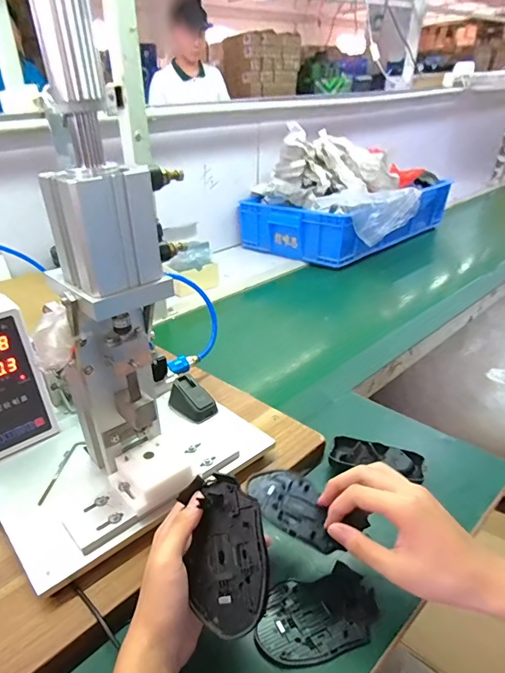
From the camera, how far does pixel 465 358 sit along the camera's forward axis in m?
1.30

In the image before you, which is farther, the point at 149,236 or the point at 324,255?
the point at 324,255

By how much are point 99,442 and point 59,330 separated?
146 mm

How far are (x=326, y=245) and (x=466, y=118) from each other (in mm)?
1399

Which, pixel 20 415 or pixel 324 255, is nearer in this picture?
pixel 20 415

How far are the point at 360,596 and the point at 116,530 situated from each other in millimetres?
245

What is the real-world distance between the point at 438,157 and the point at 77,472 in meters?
2.41

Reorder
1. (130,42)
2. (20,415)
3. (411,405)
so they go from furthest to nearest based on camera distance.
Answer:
(411,405) > (130,42) > (20,415)

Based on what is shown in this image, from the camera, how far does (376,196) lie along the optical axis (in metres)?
1.18

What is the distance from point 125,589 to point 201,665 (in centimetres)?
13.7

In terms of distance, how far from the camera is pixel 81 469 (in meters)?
0.46

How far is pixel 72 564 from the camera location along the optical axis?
1.161 ft

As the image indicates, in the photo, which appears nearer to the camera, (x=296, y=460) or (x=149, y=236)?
(x=149, y=236)

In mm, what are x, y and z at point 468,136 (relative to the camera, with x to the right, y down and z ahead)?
(965, -883, 2210)

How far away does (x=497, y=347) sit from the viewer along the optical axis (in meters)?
1.29

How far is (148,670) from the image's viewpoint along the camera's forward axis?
260 millimetres

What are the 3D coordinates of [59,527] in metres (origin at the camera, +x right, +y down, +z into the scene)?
(-0.195, 0.194, 0.385)

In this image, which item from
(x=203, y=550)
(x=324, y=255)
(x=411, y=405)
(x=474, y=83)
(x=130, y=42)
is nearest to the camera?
(x=203, y=550)

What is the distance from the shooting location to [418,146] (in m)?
2.35

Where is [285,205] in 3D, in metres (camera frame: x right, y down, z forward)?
(0.084, -0.358, 1.294)

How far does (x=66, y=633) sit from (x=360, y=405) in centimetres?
49.7

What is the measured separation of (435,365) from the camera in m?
1.32

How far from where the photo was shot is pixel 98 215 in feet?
0.96
